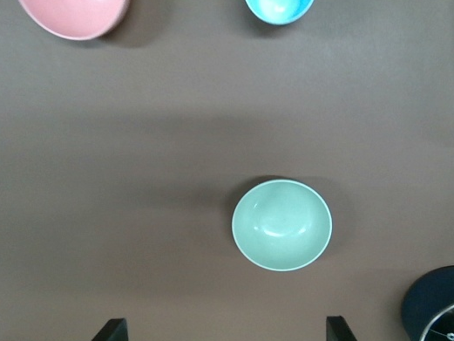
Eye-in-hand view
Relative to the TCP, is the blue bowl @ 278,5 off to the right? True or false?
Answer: True.
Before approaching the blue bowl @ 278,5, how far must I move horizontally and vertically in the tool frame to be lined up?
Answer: 4.7 cm to the right / 26.4 cm up.
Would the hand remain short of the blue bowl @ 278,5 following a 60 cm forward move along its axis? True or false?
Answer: False.
